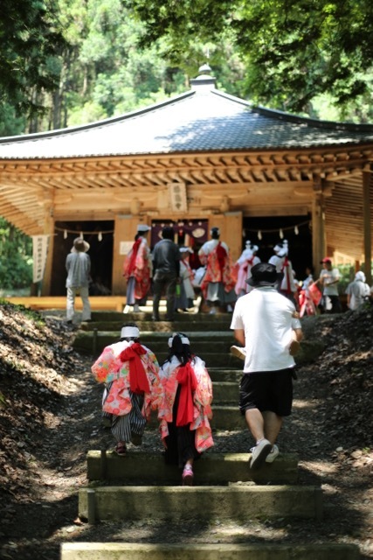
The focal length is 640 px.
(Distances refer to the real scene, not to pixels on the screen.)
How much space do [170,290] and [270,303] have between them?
5.55 m

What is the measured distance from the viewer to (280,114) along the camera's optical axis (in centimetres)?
1700

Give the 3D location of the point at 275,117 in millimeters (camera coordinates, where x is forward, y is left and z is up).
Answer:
(17094, -2387, 4342)

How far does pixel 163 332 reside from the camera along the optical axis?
32.2 ft

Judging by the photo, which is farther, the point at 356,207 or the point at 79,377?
the point at 356,207

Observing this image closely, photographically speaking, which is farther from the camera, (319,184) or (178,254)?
(319,184)

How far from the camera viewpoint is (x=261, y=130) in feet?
52.2

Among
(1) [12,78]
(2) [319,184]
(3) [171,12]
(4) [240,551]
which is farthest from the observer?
(2) [319,184]

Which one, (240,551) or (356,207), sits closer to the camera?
(240,551)

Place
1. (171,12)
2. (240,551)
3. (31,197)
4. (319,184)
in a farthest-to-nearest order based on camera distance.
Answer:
(31,197) > (319,184) > (171,12) > (240,551)

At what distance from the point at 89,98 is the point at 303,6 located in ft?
117

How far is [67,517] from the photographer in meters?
4.82

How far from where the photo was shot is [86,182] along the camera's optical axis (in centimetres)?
1512

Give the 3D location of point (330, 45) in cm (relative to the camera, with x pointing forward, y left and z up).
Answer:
(1013, -229, 371)

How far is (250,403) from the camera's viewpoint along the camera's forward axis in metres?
4.99

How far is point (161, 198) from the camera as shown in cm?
1538

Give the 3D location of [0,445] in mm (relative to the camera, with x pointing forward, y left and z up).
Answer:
(5734, 1672, -1488)

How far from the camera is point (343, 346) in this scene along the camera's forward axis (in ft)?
30.2

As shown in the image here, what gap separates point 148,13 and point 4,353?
5.73m

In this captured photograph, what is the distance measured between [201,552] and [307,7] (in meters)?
7.86

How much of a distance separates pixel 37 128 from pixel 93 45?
1150 cm

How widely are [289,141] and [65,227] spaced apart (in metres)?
6.25

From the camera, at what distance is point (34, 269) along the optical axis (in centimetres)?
1518
